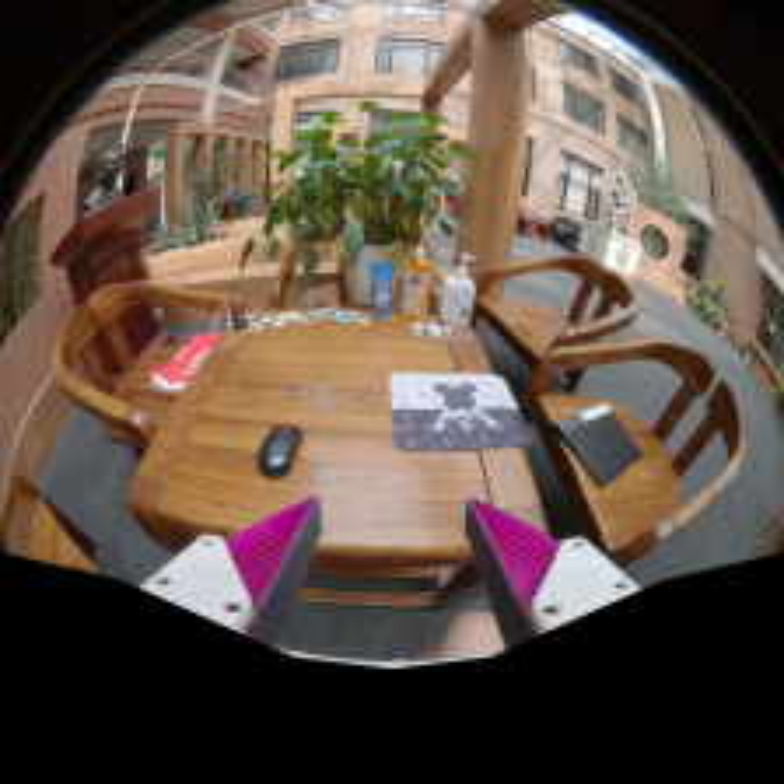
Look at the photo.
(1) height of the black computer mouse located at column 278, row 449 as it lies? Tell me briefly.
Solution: As it sits, the black computer mouse located at column 278, row 449 is 0.027 m tall.
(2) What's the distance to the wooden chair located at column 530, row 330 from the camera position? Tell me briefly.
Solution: From the lens, the wooden chair located at column 530, row 330 is about 1.227 m away.
